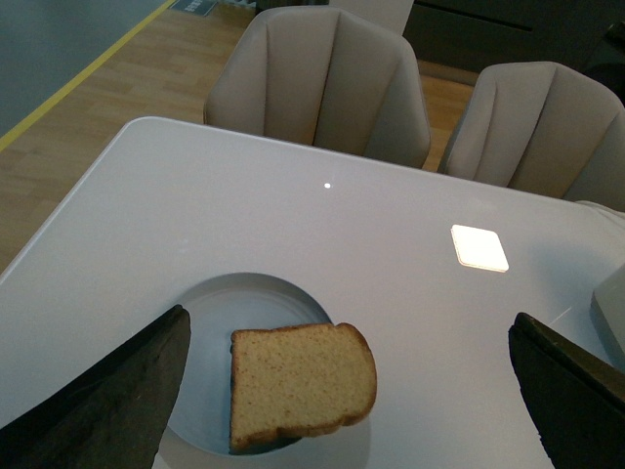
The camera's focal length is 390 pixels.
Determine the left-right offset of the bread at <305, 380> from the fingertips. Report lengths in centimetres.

1.5 centimetres left

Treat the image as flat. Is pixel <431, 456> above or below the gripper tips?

below

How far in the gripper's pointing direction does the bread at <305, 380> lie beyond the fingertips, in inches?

7.1 inches

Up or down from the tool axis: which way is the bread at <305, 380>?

down

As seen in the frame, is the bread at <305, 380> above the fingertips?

no

